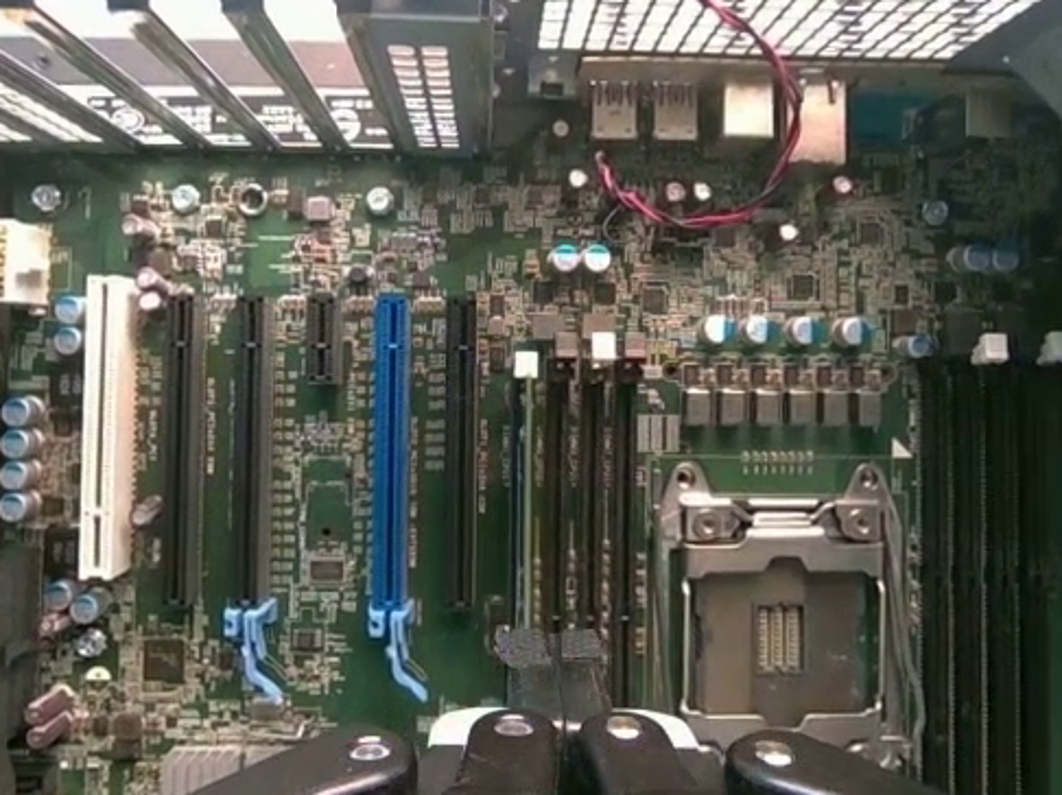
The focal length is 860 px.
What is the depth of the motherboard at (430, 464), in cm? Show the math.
Real size: about 28.9 cm
Edges: (6, 488), (979, 433)
Size in the image = sqrt((979 - 6)^2 + (488 - 433)^2) = 975 px
Depth = focal length * real size / size in the image = 860 * 28.9 / 975 = 25.5 cm
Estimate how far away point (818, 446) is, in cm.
26.2
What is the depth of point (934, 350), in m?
0.259
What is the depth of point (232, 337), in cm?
25.9
